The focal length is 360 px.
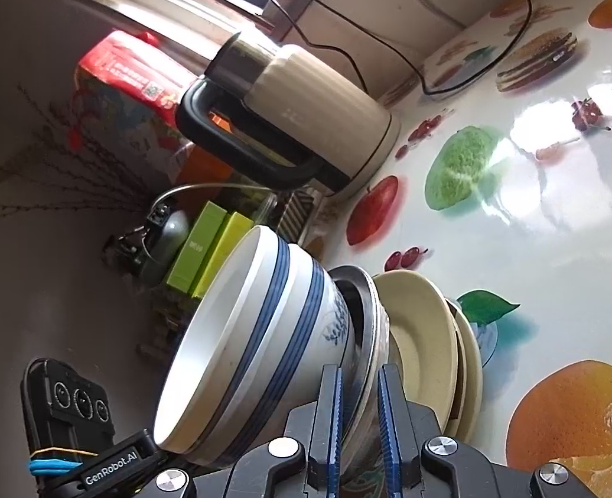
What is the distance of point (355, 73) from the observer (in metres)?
0.562

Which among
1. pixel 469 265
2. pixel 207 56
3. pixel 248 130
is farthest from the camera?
pixel 207 56

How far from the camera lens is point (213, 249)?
0.570 m

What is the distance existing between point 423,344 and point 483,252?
7.6 centimetres

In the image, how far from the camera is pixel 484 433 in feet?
0.462

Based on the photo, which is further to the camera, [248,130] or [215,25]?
[215,25]

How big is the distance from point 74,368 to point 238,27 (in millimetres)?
1018

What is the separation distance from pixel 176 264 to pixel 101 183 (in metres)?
0.555

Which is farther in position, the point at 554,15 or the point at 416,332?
the point at 554,15

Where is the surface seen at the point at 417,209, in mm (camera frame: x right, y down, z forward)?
(94, -35, 299)

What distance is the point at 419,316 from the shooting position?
18.2cm

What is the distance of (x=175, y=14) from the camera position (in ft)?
2.164

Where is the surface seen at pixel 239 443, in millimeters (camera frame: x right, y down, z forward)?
(-25, 68, 114)

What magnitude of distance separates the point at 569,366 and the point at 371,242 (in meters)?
0.235

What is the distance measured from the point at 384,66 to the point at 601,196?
0.489m

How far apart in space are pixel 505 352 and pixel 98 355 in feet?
3.710

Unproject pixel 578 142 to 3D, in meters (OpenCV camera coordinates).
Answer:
(0.163, -0.070, 0.169)

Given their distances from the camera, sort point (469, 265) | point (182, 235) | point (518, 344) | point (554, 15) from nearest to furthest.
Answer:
1. point (518, 344)
2. point (469, 265)
3. point (554, 15)
4. point (182, 235)

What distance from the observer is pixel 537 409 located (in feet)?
0.405

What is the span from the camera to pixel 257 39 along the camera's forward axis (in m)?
0.382

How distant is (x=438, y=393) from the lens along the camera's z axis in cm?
14.2

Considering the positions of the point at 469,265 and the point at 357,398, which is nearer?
the point at 357,398

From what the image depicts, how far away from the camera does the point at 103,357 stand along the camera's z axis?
3.165 ft
